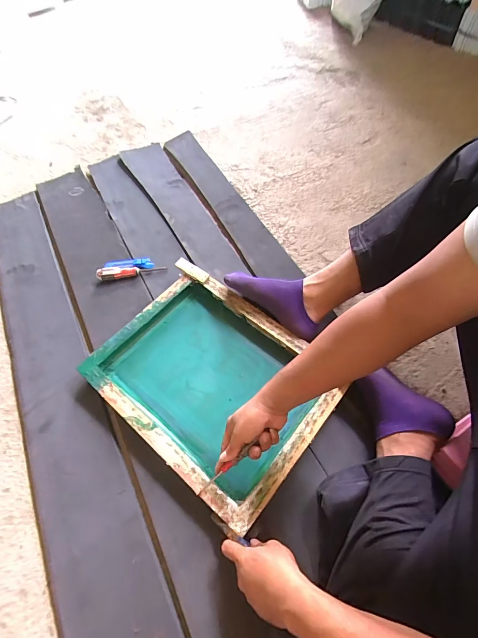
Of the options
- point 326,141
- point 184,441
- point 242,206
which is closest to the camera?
point 184,441

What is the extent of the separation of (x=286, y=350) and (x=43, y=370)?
0.534m

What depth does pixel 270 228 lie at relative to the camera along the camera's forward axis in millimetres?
903

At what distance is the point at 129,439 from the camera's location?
634 millimetres

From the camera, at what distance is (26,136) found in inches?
47.76

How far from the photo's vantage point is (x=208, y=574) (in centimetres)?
51.7

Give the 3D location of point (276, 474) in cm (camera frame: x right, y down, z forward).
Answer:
(6.6, 27.2, 55.7)

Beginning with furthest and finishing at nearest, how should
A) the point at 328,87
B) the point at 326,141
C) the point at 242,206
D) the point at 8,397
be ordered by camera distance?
the point at 328,87
the point at 326,141
the point at 242,206
the point at 8,397

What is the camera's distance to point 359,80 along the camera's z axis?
1299mm

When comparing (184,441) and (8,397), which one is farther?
(8,397)

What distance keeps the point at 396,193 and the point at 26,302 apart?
1.078 metres

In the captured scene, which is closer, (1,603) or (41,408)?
(1,603)

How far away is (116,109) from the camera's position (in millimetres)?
1275

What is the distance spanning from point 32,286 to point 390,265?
870mm

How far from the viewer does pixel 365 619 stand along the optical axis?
0.344 metres

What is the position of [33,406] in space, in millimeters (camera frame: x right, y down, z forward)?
(-435, 186, 674)

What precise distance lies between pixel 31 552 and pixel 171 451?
0.948 feet

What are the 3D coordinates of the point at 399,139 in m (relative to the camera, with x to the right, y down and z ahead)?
(0.544, -0.610, 1.080)

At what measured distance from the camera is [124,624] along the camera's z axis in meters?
0.486

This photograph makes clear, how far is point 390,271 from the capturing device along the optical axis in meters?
0.626

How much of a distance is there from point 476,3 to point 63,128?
62.25 inches

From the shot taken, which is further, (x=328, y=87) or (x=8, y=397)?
(x=328, y=87)

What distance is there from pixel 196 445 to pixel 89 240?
644mm
